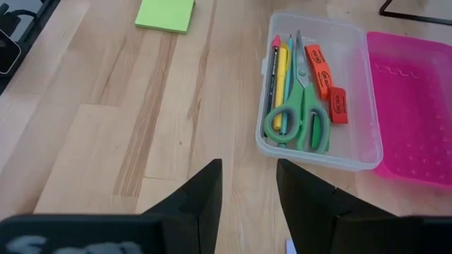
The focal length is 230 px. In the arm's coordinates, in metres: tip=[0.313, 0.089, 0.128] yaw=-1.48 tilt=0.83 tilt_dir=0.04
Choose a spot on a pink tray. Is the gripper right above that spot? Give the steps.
Pink tray: pixel (417, 106)
Where the gripper would land: (228, 208)
Gap right in the picture ≈ 0.265 m
Gap up in the picture ≈ 0.138 m
Picture right, in the arm's axes = (cos(yaw), sin(yaw)) = (cos(-1.48), sin(-1.48)) = (0.091, -0.996)
Picture up, in the arm's axes = (-sin(yaw), cos(yaw)) = (0.996, 0.091)
Move = gap right × picture right + gap up × picture up = 0.265 × (0.091, -0.996) + 0.138 × (0.996, 0.091) = (0.162, -0.251) m
Target = tip + move = (0.313, 0.089) + (0.162, -0.251) = (0.475, -0.162) m
Length of the move = √(0.162² + (-0.251)²) = 0.299 m
Lined up (within 0.02 m)? 0.299 ≥ 0.02, so no
